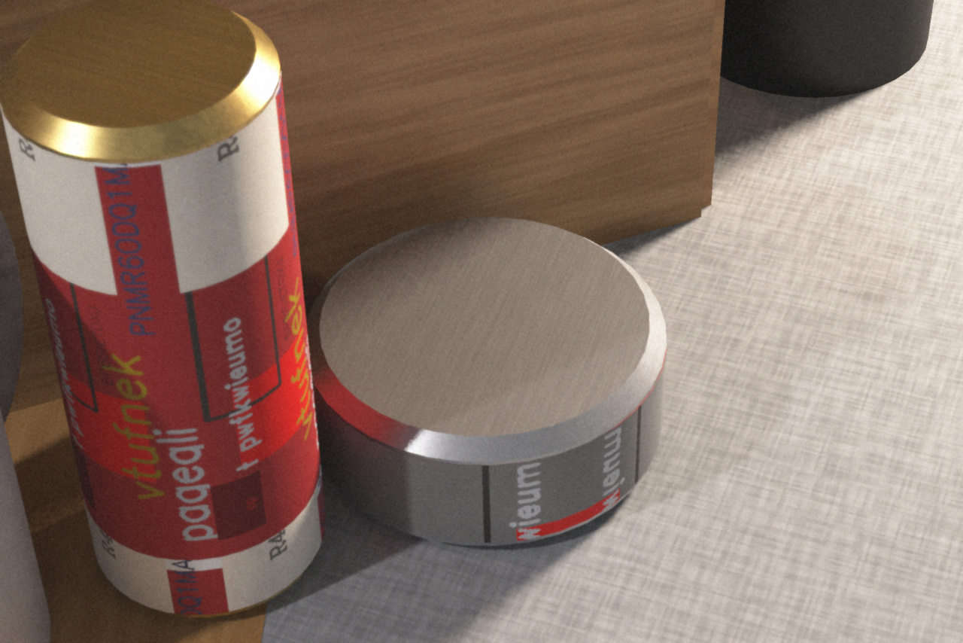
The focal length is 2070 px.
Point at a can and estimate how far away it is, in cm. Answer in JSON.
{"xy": [172, 295], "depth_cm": 39.5}
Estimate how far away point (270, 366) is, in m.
0.420
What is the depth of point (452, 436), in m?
0.454
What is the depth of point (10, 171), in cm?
46.9
